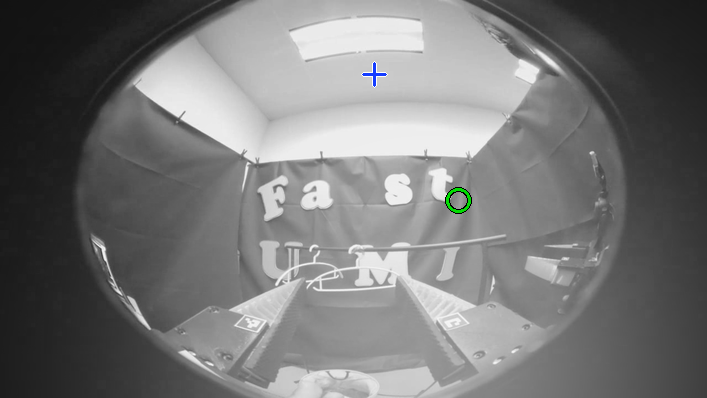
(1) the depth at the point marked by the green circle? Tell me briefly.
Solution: 3.1 feet.
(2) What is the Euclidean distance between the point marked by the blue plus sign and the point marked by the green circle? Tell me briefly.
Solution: Looks like 6.5 feet.
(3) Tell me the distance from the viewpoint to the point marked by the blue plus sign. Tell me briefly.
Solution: I'd say 5.4 feet.
